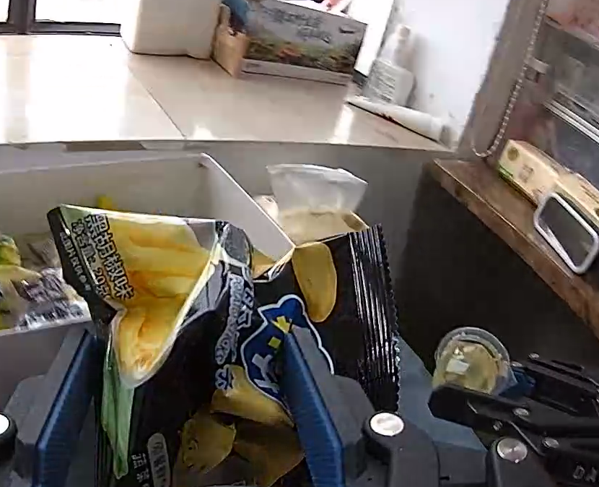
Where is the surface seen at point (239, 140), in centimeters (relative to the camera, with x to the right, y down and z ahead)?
(-7.3, -12.8, 54.0)

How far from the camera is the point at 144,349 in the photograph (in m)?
0.095

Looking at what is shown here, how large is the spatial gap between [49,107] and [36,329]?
1.165 ft

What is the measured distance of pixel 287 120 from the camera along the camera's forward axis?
25.88 inches

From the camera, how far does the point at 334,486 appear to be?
7.4 centimetres

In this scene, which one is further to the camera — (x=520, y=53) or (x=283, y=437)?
(x=520, y=53)

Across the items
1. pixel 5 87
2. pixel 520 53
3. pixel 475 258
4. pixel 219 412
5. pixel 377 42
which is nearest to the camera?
pixel 219 412

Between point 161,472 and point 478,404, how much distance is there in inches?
6.65

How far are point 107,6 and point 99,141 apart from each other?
0.610 m

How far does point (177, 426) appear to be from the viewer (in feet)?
0.325

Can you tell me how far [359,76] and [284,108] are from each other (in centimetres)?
41.1

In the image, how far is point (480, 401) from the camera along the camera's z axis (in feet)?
0.674

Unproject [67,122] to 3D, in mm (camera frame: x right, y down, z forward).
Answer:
(-263, -141, 446)

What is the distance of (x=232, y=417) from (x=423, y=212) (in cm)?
82.0

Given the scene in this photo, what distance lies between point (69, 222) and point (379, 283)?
0.344 feet

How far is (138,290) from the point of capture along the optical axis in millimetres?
112

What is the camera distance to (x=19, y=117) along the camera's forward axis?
425 millimetres

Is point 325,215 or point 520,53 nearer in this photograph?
point 325,215

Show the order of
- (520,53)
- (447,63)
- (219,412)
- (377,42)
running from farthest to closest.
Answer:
(377,42), (447,63), (520,53), (219,412)

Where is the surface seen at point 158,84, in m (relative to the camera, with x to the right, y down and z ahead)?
(-0.213, -0.250, 0.635)

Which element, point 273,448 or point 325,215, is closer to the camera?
point 273,448

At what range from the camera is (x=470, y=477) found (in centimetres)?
7.4

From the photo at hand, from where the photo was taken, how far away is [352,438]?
0.264 ft
